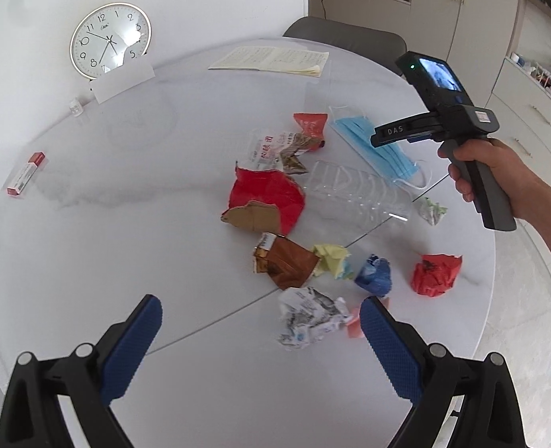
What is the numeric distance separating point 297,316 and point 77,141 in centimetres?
62.3

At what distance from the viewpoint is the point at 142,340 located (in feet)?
0.266

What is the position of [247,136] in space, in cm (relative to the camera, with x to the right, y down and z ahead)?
(-4.5, -14.5, 38.9)

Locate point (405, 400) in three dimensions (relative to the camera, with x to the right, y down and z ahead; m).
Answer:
(0.144, 0.186, 0.184)

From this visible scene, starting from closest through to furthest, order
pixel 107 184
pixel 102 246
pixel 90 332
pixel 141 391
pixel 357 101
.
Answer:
pixel 141 391 → pixel 90 332 → pixel 102 246 → pixel 107 184 → pixel 357 101

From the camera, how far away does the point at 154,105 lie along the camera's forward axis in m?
0.475

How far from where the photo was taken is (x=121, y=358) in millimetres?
64

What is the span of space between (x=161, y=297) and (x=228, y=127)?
30.3 cm

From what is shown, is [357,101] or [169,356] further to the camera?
[357,101]

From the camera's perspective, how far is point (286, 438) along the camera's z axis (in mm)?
172

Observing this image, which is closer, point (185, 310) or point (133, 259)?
point (185, 310)

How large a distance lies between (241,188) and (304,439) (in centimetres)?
30.0

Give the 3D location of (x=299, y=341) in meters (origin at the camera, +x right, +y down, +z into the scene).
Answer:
(0.025, 0.115, 0.221)

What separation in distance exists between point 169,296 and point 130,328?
0.192m

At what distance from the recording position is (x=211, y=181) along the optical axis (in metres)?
0.338

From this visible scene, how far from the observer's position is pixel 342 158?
35.9 centimetres

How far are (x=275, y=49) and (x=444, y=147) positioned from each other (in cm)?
64.2

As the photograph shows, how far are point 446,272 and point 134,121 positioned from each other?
24.23 inches

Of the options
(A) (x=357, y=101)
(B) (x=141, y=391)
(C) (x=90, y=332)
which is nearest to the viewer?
(B) (x=141, y=391)

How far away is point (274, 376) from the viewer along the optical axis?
208 mm

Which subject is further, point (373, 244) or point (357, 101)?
point (357, 101)

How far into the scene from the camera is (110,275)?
0.858ft

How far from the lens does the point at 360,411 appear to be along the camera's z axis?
7.25 inches
